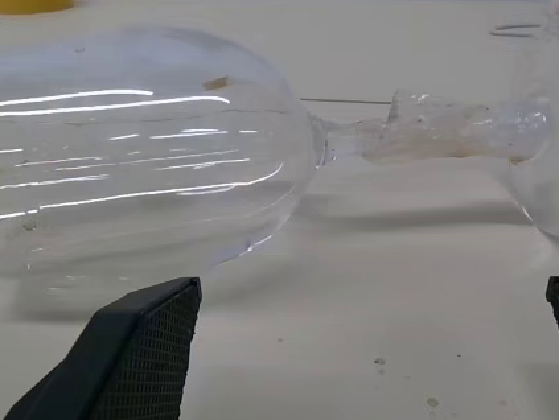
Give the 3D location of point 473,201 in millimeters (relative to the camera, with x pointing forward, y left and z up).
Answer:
(182, -70, 3)

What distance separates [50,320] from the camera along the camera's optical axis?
0.140 meters

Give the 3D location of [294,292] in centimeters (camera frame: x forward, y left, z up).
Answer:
(14.7, -0.4, -2.4)

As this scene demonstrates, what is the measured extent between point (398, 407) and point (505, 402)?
2.4cm

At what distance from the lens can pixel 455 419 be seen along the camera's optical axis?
11.0cm

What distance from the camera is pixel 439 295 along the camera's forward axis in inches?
5.64

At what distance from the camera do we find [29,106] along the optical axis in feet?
0.454

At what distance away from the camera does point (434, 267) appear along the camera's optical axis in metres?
0.154

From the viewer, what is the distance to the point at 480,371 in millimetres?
120

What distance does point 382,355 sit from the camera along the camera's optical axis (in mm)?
127

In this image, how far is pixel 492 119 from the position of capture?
17.1 centimetres

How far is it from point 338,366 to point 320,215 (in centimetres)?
6.4

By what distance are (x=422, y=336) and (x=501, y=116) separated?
0.276 ft

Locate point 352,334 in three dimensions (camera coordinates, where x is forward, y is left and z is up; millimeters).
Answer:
(133, -19, -33)

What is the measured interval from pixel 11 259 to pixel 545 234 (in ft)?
0.544

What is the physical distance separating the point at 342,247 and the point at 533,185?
0.071m

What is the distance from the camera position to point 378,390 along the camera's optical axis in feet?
0.387
